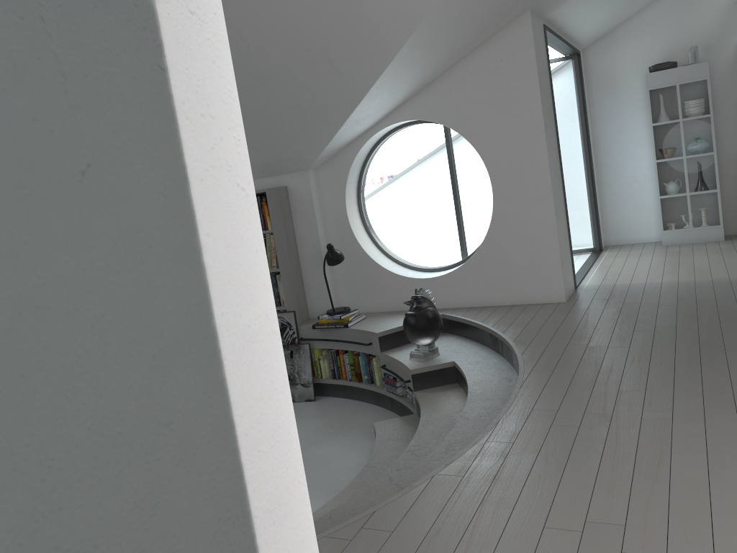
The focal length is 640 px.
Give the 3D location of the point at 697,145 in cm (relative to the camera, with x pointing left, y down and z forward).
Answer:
(-1373, -465, 2660)

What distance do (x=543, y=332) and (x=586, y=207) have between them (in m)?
25.7

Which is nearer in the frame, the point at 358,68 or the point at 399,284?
the point at 358,68

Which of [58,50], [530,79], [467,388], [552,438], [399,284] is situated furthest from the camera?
[399,284]

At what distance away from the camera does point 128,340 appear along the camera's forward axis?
83 cm

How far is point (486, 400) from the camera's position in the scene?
3.97 metres

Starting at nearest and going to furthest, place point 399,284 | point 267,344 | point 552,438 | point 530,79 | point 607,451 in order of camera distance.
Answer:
1. point 267,344
2. point 607,451
3. point 552,438
4. point 530,79
5. point 399,284

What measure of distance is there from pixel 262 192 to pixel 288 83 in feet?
5.46

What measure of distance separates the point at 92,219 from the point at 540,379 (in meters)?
3.28

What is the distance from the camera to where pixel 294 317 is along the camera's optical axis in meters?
6.14

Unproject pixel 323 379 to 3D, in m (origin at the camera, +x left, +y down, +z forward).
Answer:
(0.43, 1.18, 6.13)

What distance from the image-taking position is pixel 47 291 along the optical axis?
732mm

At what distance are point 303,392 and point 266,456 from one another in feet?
16.9

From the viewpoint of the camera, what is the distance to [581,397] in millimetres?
3328

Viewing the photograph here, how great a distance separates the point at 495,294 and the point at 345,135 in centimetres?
197

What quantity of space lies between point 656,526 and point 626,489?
0.84 feet

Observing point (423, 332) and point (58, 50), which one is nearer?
point (58, 50)

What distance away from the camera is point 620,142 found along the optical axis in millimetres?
7839

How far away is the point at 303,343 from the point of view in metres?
6.17

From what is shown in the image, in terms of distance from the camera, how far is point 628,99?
772 centimetres

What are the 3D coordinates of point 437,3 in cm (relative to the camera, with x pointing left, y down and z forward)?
(-44, -162, 408)

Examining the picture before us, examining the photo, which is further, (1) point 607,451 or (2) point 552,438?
(2) point 552,438

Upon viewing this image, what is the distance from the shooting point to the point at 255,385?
1.05m
